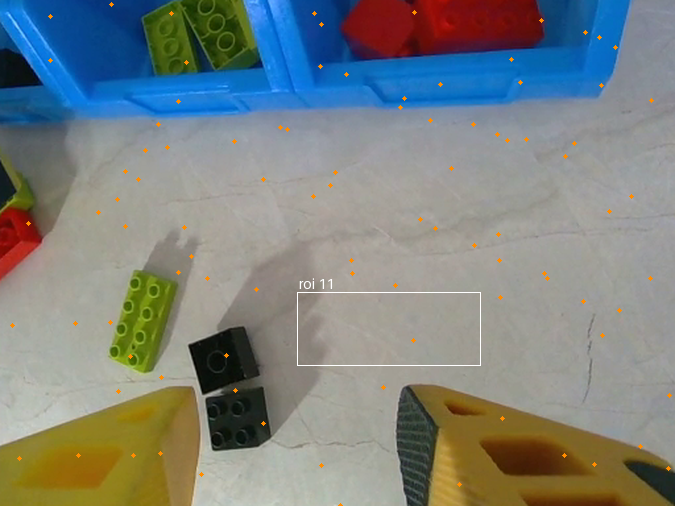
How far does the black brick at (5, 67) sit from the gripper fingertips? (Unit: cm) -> 40.2
